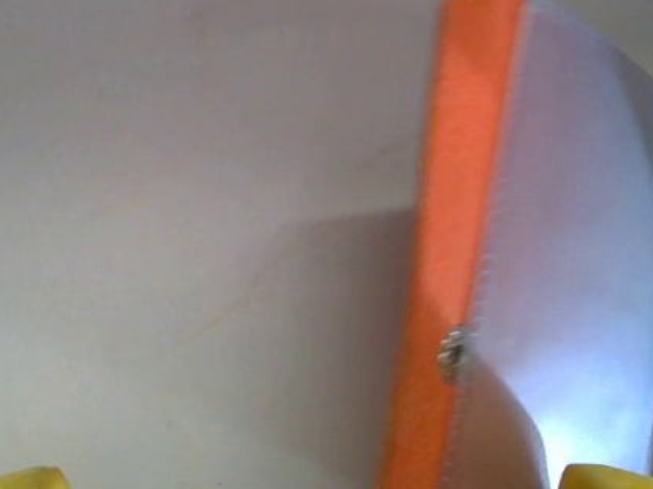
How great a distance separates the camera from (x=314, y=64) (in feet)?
0.41

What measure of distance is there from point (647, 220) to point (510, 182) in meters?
0.04

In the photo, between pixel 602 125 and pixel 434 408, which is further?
pixel 602 125

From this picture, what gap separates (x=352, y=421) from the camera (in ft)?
0.38

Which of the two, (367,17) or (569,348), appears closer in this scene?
(569,348)

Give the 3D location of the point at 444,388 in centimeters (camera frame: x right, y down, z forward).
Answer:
(2.0, 2.5, 10.5)

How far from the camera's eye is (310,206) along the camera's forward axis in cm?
12.1

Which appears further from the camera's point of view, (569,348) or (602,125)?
(602,125)

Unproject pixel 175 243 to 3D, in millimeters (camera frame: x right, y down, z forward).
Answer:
(-28, 0, 114)

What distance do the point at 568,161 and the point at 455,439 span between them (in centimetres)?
5.9

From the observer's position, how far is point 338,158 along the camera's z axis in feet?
0.41

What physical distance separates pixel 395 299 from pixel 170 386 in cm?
4.6

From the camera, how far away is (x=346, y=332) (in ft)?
0.39

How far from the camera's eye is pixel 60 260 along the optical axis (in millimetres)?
109

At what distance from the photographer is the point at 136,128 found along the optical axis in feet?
0.38

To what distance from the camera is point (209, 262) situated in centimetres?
11.5
